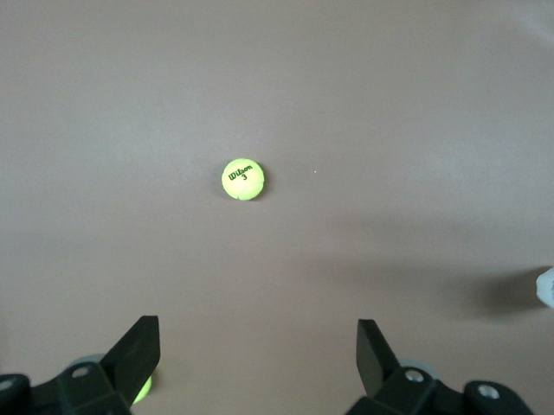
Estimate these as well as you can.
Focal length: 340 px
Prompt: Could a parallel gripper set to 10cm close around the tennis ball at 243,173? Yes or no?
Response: yes

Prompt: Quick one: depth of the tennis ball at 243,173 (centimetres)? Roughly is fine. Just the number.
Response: 53

